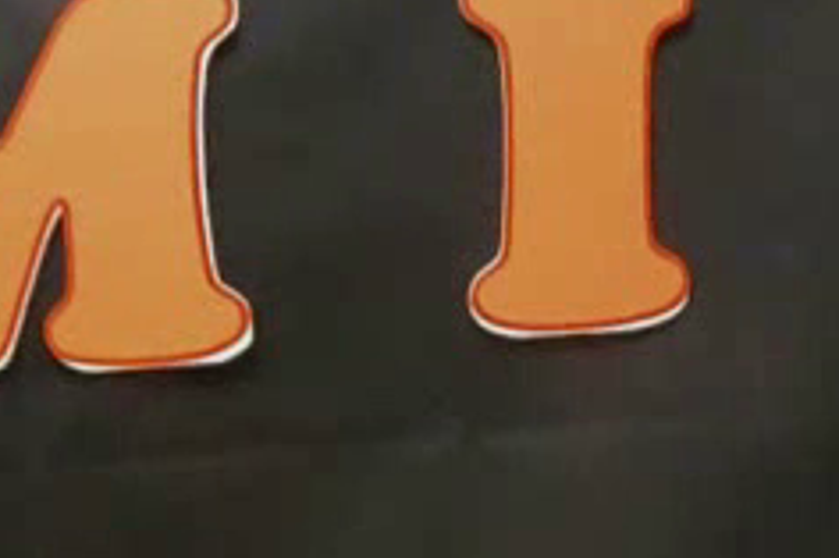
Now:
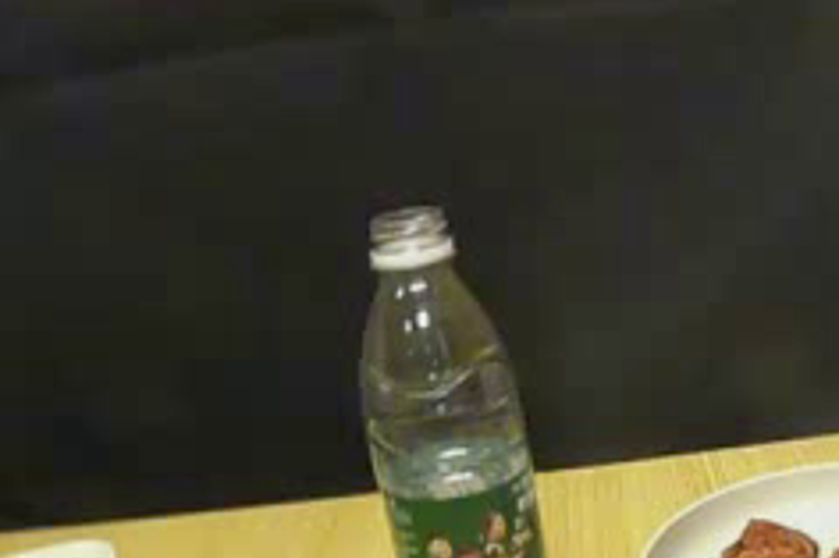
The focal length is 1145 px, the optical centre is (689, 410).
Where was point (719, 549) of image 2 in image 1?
out of view
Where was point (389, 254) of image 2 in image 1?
out of view
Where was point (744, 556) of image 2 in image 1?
out of view
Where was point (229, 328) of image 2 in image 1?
out of view
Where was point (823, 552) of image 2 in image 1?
out of view
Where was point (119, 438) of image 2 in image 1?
out of view
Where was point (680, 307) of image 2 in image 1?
out of view
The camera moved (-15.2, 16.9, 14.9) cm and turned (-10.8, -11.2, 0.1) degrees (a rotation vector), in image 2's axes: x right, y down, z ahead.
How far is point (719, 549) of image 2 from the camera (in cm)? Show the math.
Match in image 1: out of view, so can't triangulate
Depth by eye ≈ 56.2 cm
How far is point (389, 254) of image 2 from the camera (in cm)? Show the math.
Match in image 1: out of view, so can't triangulate
Depth by eye ≈ 40.7 cm
